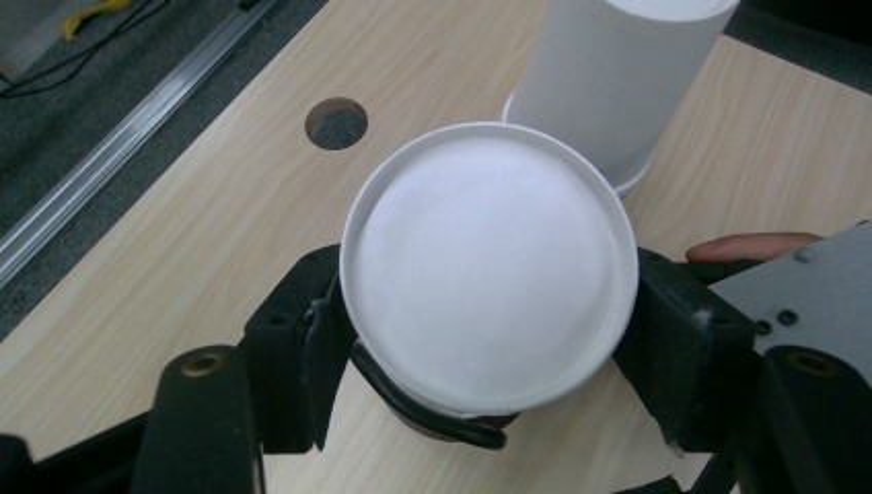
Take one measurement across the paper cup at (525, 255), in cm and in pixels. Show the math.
Physical size ≈ 5.5 cm
Opposite edges: (351, 313), (628, 221)
Size in the image = √((628 - 351)² + (313 - 221)²) = 292 px
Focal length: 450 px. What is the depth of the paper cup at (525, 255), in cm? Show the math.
Distance = focal length × physical size / size in the image = 450 × 5.5 / 292 = 8.5 cm
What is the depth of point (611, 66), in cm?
14.4
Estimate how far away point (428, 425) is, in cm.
15.5
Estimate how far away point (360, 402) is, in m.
0.281
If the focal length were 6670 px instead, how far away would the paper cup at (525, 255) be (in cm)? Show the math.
Distance = focal length × physical size / size in the image = 6670 × 5.5 / 292 = 125.6 cm
